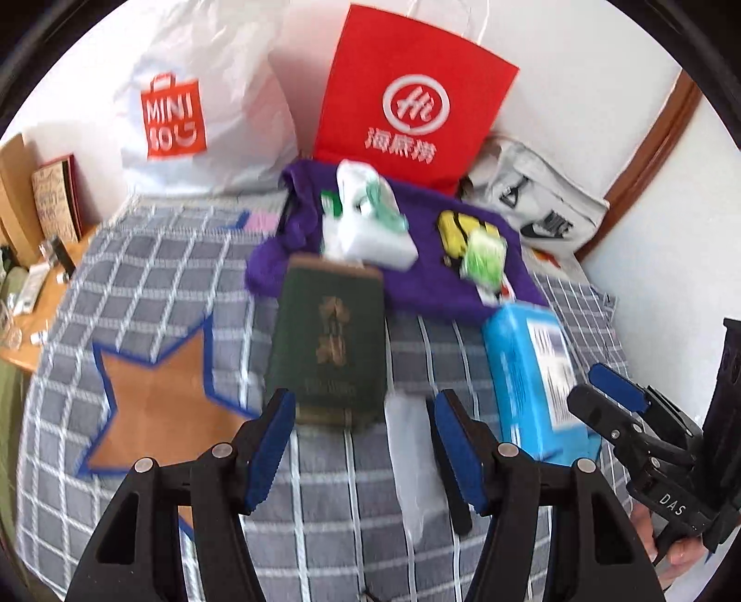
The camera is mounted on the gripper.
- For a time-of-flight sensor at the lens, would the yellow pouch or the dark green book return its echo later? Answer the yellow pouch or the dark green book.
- The yellow pouch.
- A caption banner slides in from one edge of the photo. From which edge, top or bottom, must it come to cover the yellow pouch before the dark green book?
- Top.
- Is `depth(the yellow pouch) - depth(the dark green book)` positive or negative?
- Positive.
